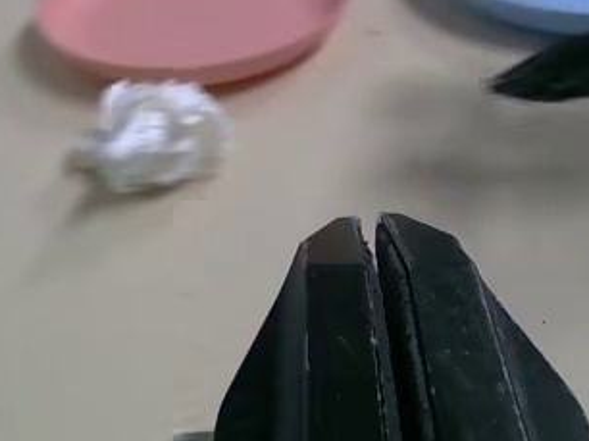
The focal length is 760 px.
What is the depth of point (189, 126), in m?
0.328
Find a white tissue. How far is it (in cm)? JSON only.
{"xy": [162, 135], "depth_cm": 32.7}
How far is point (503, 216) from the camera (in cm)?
31.9
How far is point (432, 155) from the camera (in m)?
0.354
